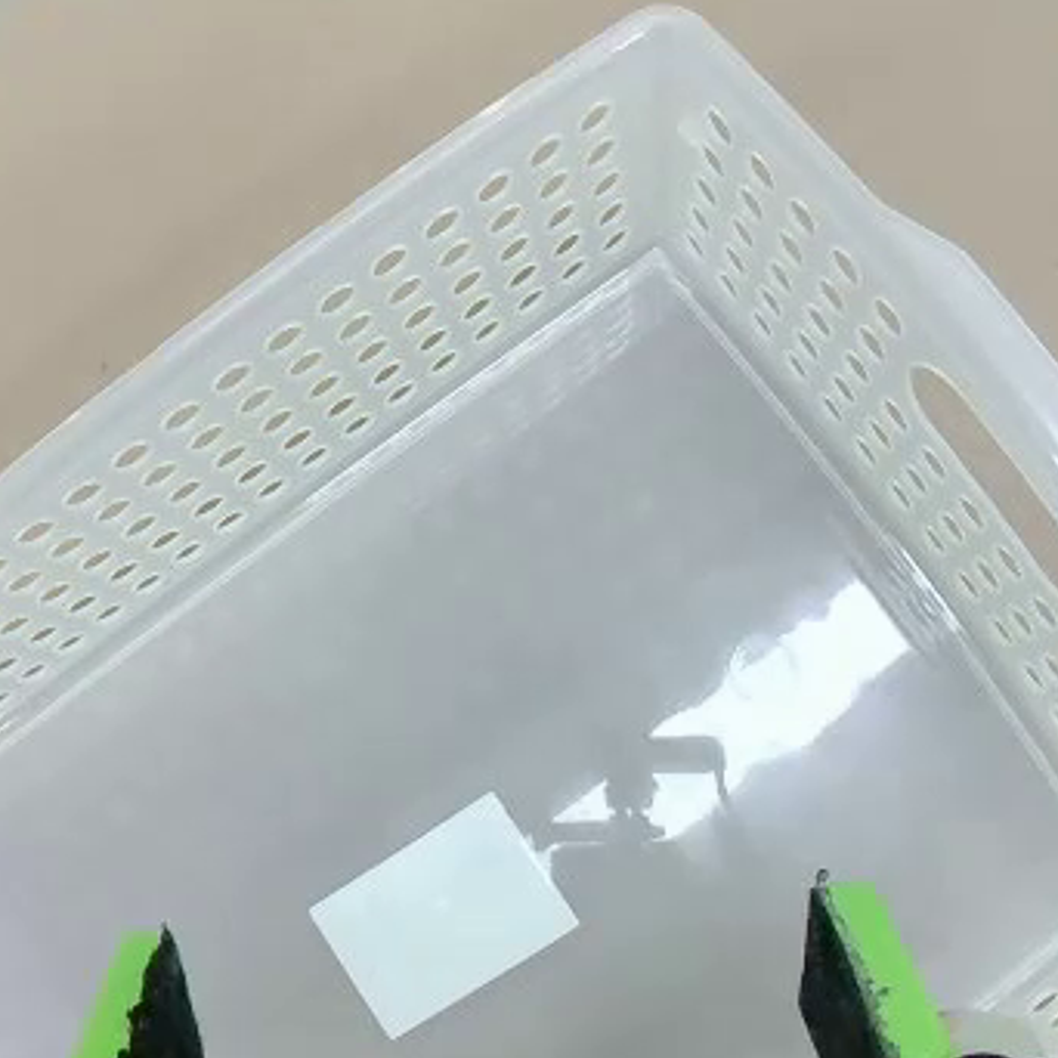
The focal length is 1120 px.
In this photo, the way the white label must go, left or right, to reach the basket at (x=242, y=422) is left.
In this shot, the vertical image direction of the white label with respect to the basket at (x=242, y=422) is down.
